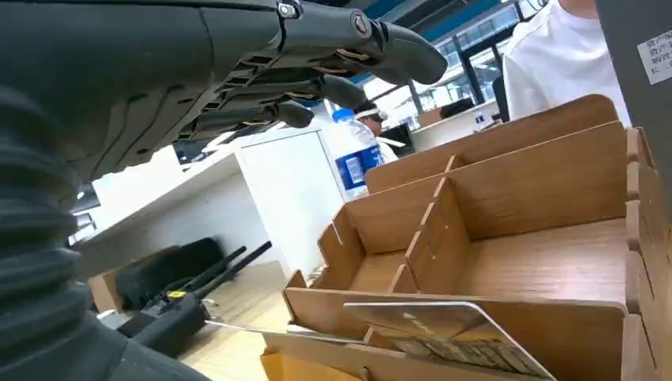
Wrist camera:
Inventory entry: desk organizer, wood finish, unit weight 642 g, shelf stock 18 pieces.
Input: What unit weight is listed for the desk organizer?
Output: 642 g
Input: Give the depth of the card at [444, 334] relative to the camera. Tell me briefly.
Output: Estimated at 10.6 cm.
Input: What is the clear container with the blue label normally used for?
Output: Holding drinking water
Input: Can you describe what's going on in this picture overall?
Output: A black robotic hand reaches across the top left of a tilted view of an indoor workspace. Below it is a wooden organizer divided into compartments, with a flat printed item leaning at its front. Behind are a plastic bottle, white furniture, a person in a white top and large windows.
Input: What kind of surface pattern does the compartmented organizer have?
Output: Brown wood grain
